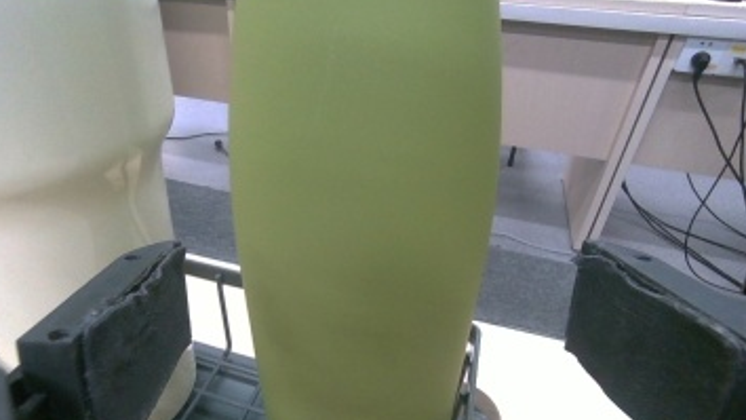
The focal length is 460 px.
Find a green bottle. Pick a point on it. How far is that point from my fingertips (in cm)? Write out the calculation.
Where the fingertips would meet: at (370, 256), depth ≈ 11.2 cm
Green bottle: at (363, 112), depth ≈ 9.1 cm
Forward = object depth − fingertip depth = 9.1 − 11.2 = -2.1 cm
Right of the fingertips ≈ -0.3 cm
Down from the fingertips ≈ -3.0 cm
Total distance = √(forward² + right² + down²) = √((-2.1)² + (-0.3)² + (-3.0)²) = 3.7 cm
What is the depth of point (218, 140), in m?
2.151
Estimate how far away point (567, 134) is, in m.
1.335
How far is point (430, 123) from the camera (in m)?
0.092
